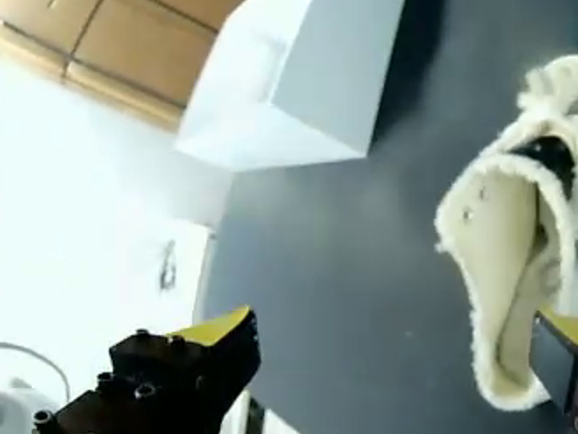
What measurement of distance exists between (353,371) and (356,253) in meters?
0.13

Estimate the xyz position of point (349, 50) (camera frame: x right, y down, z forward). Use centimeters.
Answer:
(6.5, -19.9, 41.2)

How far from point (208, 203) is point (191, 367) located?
5.082 feet

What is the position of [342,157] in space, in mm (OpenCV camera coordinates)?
(68, -75, 466)

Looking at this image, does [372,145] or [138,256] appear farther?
[138,256]

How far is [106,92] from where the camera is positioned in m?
1.23

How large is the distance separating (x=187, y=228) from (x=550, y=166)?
52.65 inches

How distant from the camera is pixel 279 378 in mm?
477

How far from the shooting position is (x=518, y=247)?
220 millimetres

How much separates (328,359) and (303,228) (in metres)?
0.18

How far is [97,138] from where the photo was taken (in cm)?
133.4

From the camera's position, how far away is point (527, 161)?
0.14 m

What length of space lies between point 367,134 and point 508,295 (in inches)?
10.64

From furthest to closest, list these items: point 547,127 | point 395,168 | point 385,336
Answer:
point 395,168 → point 385,336 → point 547,127

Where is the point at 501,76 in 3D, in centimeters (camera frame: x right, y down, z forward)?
(20.1, -13.8, 30.1)

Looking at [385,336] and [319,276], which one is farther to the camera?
[319,276]

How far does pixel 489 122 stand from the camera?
30.2cm

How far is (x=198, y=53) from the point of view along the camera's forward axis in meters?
1.36

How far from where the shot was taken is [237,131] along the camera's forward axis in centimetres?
47.8

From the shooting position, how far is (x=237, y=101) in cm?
71.7

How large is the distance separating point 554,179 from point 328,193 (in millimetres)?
352

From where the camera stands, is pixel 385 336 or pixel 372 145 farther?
pixel 372 145

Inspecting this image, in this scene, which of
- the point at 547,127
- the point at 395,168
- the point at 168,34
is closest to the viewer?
the point at 547,127
